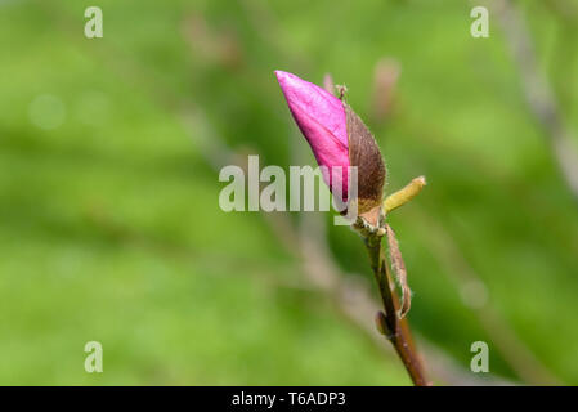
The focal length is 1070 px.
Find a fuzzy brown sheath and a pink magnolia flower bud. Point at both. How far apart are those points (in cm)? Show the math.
Fuzzy brown sheath: at (364, 162), depth ≈ 29.9 cm
Pink magnolia flower bud: at (336, 139), depth ≈ 30.1 cm
Difference across the image ≈ 1.0 cm
Depth difference = 30.1 − 29.9 = 0.2 cm
Straight-line distance = √(difference across the image² + depth difference²) = √(1.0² + 0.2²) = 1.0 cm
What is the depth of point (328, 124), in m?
0.301
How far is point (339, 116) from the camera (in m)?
0.302
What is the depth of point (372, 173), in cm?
30.3
